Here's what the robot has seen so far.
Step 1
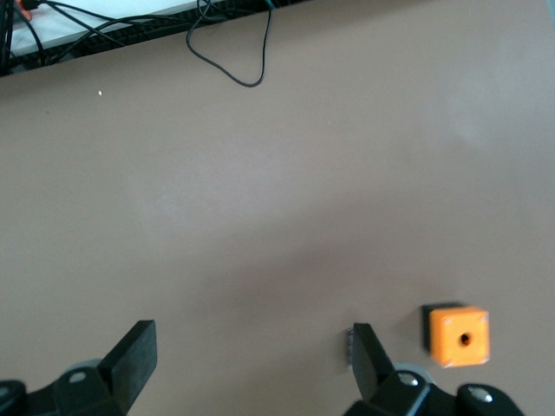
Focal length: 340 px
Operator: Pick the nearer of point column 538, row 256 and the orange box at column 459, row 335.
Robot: the orange box at column 459, row 335
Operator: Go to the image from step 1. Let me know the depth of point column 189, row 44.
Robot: about 51.3 centimeters
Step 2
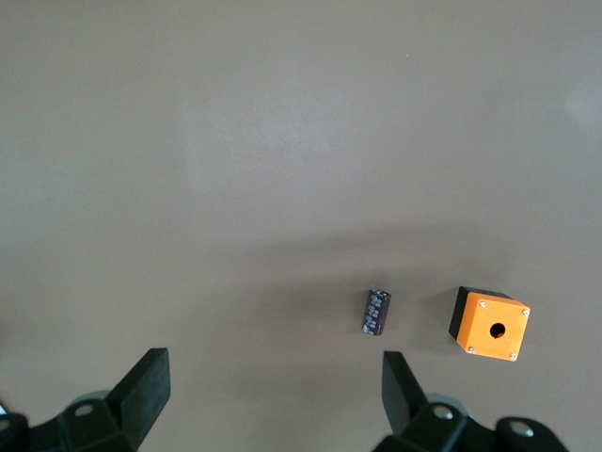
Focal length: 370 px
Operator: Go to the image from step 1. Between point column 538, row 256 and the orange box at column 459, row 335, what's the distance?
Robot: about 23.1 centimeters
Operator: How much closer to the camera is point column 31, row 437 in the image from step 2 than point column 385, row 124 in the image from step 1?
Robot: 45.1 centimeters
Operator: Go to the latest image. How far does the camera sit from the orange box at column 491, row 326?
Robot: about 50.3 centimeters
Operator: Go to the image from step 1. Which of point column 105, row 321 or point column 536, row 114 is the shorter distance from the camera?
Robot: point column 105, row 321
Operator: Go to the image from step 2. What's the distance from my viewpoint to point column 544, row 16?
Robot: about 49.4 centimeters
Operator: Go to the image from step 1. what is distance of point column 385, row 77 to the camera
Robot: about 55.2 centimeters
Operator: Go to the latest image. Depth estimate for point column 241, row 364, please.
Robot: about 56.8 centimeters
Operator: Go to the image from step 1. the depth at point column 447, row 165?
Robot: about 56.7 centimeters
